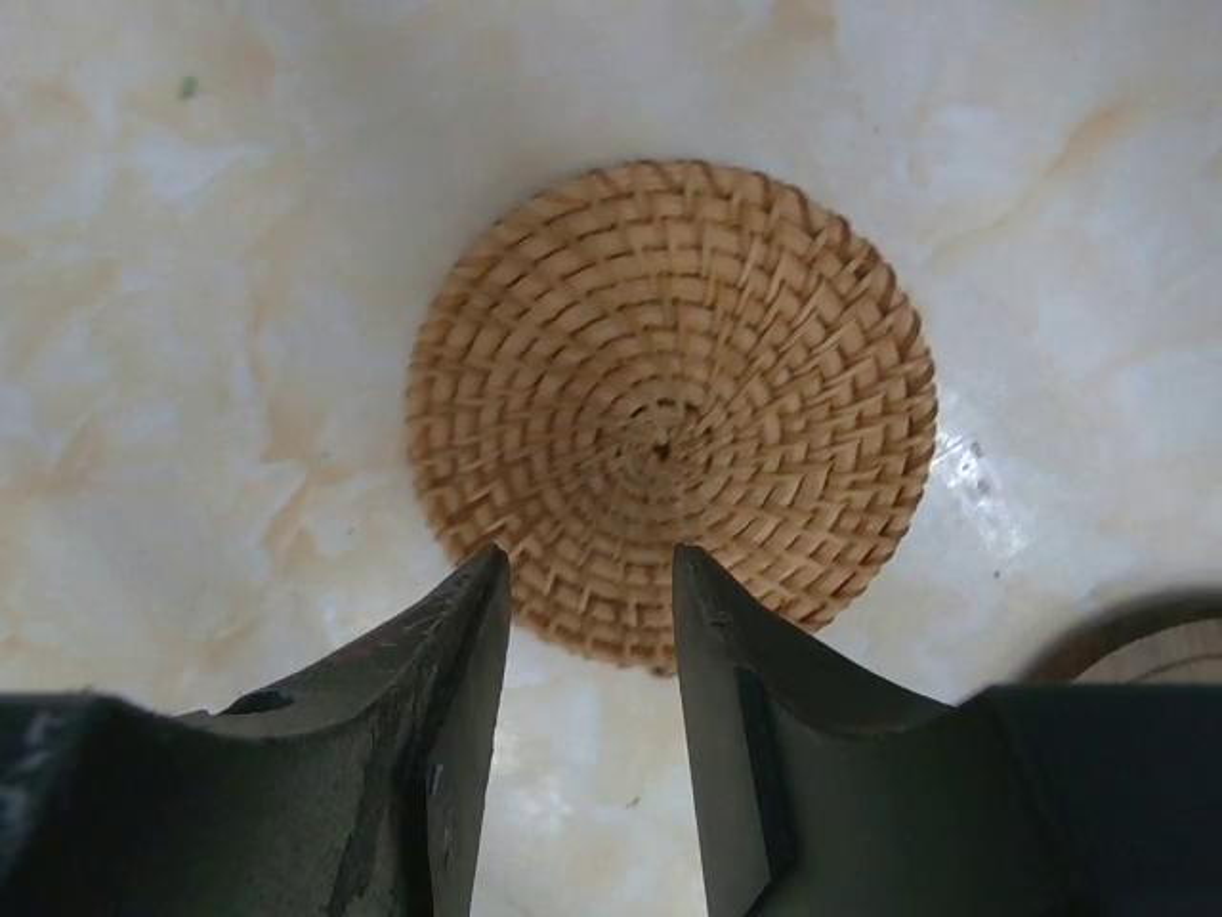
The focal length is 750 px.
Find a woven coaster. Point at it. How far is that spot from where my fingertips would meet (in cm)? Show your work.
Where the fingertips would meet: at (592, 566), depth ~ 14.9 cm
Woven coaster: at (673, 354), depth ~ 13.5 cm
Ahead = object depth - fingertip depth = 13.5 - 14.9 = -1.4 cm
Right of the fingertips ~ 1.5 cm
Down from the fingertips ~ -4.0 cm
Straight-line distance = sqrt(ahead**2 + right**2 + down**2) = sqrt((-1.4)**2 + 1.5**2 + (-4.0)**2) = 4.5 cm
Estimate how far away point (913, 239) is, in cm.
14.3
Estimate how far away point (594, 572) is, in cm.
15.1
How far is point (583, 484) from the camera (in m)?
0.144
